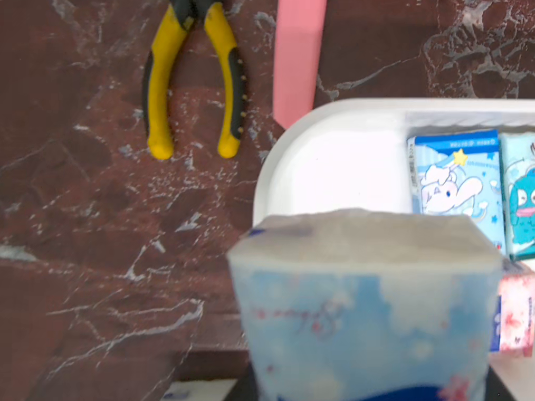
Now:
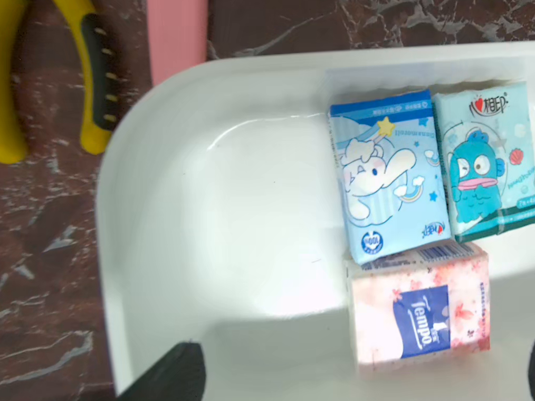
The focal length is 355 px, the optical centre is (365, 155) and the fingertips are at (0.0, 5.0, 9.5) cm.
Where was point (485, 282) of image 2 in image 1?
[533, 297]
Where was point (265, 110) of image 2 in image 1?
[360, 134]
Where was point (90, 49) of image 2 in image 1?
[233, 76]
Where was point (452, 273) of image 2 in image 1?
[506, 286]
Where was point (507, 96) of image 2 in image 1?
out of view
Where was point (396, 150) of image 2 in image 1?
[466, 177]
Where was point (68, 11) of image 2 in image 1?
[219, 45]
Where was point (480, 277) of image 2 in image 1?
[529, 292]
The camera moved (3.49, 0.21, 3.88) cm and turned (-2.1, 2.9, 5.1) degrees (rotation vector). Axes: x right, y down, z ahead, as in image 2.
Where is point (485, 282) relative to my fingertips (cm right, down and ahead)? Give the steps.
Same point in image 1: (533, 297)
Lens distortion: small
Corrected for the turn = (533, 297) rotated by (2.1, -2.9, -5.1) degrees = (520, 265)
Shift in x = 520 - 485 = 35 px
Pixels from centre = 520 - 365 = 155 px
Depth = (focal length · move right - pixels from centre · move ahead) / shift = (355 · 3.49 - 155 · 3.88) / 35 = (1238.95 - 601.4) / 35 = 637.55 / 35 = 18.2 cm
Right of the camera ≈ 6.2 cm
Down from the camera ≈ 6.1 cm
From the fingertips = (right, down, depth) - fingertips = (6.2, 6.1, 18.2) - (0.0, 5.0, 9.5) = (6.2, 1.1, 8.7) cm
Would the fingertips close on that exact spot? no
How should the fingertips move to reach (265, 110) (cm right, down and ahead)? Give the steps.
Same point in image 1: (360, 134)
Lens distortion: small
Corrected for the turn = (360, 134) rotated by (2.1, -2.9, -5.1) degrees = (340, 122)
Shift in x = 340 - 265 = 75 px
Pixels from centre = 340 - 365 = -25 px
Depth = (focal length · move right - pixels from centre · move ahead) / shift = (355 · 3.49 - (-25) · 3.88) / 75 = (1238.95 - (-97)) / 75 = 1335.95 / 75 = 17.8 cm
Right of the camera ≈ -5.1 cm
Down from the camera ≈ -2.1 cm
From the fingertips = (right, down, depth) - fingertips = (-5.1, -2.1, 17.8) - (0.0, 5.0, 9.5) = (-5.1, -7.1, 8.3) cm
Would the fingertips close on that exact spot? no
